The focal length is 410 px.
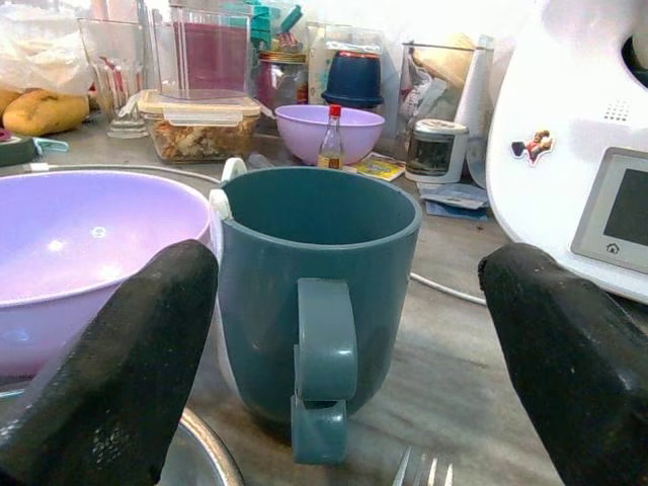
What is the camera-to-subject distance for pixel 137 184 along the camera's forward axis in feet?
0.78

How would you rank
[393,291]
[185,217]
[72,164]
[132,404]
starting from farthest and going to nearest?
[72,164], [185,217], [393,291], [132,404]

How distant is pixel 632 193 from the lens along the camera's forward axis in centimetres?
25.5

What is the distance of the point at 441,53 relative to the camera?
1.657 feet

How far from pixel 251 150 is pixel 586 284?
0.48 meters

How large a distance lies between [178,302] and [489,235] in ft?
1.07

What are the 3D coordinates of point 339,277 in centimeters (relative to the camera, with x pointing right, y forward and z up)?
(0.6, 13.0, -1.3)

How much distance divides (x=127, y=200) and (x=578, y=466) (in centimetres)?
23.8

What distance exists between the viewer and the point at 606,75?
0.950 feet

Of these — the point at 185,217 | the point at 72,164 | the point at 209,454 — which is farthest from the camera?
the point at 72,164

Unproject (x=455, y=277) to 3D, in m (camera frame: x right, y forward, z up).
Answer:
(0.093, 0.280, -0.028)

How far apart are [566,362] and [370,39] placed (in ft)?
1.97

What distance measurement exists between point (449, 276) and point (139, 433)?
248 millimetres

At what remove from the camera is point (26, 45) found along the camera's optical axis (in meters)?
0.52

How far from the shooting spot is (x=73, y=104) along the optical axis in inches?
22.40

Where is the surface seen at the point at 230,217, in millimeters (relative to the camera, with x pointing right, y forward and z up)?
(-30, 135, 7)

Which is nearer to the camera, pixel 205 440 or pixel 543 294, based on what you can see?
pixel 543 294

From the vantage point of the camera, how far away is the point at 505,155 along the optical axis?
0.991 feet

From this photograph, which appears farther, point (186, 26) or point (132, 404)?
point (186, 26)

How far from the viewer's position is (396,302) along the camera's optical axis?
0.15m

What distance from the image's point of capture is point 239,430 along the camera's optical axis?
158mm

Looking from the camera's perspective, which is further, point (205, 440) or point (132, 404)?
point (205, 440)

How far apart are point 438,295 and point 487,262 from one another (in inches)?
6.64
